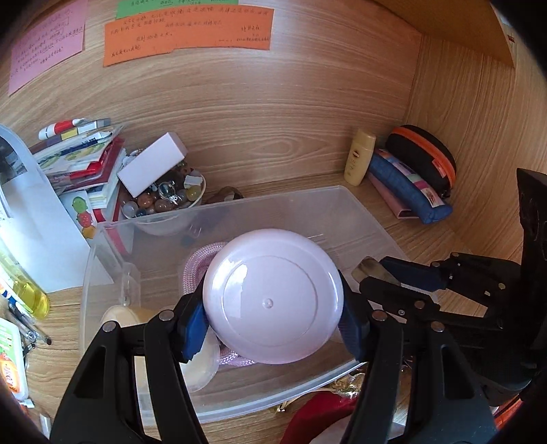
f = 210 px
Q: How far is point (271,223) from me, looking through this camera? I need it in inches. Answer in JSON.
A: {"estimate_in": 8.7}
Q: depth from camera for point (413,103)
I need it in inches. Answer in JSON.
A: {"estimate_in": 12.4}
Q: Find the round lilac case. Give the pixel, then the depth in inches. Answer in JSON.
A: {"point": [273, 293], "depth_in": 3.4}
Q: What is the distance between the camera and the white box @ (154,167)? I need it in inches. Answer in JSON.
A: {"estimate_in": 7.2}
